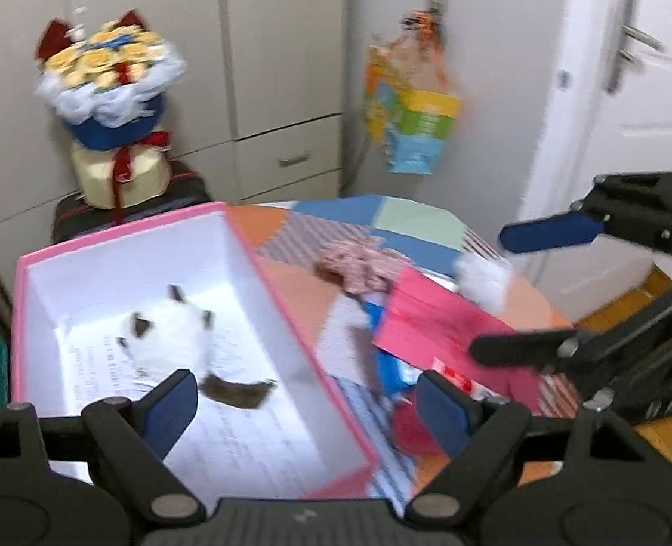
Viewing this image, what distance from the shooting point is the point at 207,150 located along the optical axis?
3.542 ft

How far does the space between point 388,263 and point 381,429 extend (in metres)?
0.17

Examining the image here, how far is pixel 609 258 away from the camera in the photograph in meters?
1.16

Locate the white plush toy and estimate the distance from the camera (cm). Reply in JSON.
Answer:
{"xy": [169, 335], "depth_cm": 34.2}

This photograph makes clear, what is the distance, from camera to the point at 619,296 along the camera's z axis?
1.42 metres

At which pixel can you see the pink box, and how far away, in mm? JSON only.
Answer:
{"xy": [298, 349], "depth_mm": 309}

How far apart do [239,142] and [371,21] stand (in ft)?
1.57

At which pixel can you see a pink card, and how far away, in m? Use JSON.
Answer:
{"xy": [435, 326], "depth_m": 0.381}

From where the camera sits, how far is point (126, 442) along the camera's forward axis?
0.08 metres

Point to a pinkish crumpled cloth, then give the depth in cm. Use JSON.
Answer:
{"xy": [354, 266], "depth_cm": 45.2}

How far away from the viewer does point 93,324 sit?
41.2 centimetres

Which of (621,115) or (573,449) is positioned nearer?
(573,449)

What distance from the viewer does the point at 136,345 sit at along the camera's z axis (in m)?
0.34

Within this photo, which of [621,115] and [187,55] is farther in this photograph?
[187,55]

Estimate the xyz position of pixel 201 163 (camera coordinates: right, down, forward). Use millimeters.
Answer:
(-344, -285, 1090)

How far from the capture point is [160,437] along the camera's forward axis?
4.44 inches

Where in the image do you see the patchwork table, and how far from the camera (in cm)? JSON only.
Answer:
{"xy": [423, 230], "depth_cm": 59.3}

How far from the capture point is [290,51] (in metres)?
1.04

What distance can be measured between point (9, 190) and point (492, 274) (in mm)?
985

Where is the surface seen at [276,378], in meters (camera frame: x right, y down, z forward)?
(-0.052, 0.094, 0.387)

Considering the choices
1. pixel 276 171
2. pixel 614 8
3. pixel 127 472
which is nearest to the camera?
pixel 127 472

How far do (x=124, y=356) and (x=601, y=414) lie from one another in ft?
1.33
